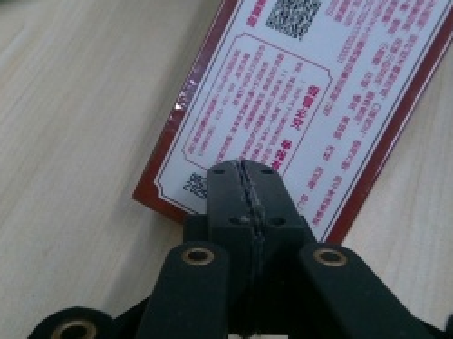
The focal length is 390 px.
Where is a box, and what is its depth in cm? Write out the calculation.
Location: (328, 58)
Edges: (217, 21), (403, 123)
Size in the image = √((403 − 217)² + (123 − 21)²) = 212 px
Actual size ≈ 6.3 cm
Depth = focal length × actual size / size in the image = 390 × 6.3 / 212 = 11.6 cm
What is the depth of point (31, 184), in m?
0.135
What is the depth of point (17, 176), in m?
0.136
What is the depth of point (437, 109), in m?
0.168
